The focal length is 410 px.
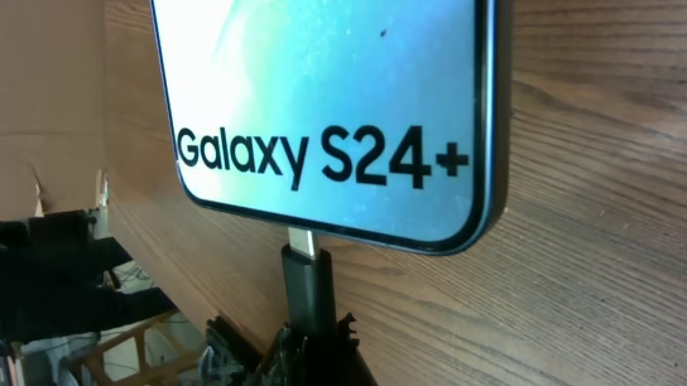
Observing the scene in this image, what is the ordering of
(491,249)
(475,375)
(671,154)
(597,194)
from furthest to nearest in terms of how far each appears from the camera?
(475,375) → (491,249) → (597,194) → (671,154)

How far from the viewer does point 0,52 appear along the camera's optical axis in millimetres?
595

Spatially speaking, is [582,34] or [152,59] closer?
[582,34]

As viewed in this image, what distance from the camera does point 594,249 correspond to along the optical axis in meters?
0.248

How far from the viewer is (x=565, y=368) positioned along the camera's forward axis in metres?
0.268

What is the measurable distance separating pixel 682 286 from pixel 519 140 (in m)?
0.116

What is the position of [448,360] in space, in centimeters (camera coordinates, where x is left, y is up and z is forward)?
(-8.3, -13.2, 32.4)

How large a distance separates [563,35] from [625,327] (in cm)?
17.4

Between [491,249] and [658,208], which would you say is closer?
[658,208]

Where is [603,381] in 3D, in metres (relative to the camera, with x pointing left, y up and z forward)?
(-0.159, -0.116, 0.255)

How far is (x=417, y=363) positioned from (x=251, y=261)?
0.751 feet

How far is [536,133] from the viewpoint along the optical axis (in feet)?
0.856

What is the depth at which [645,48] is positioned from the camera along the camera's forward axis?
0.724 ft

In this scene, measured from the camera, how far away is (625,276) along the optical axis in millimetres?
240

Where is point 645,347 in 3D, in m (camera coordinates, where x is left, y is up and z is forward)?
(-0.172, -0.088, 0.238)

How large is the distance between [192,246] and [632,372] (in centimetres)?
50.7

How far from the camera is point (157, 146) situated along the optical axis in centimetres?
60.7

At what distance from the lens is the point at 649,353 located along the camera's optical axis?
0.779 feet

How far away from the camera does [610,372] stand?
252mm

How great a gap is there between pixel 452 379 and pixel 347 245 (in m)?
0.140

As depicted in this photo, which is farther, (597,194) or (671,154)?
(597,194)

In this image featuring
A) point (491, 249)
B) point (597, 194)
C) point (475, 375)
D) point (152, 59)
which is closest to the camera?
point (597, 194)
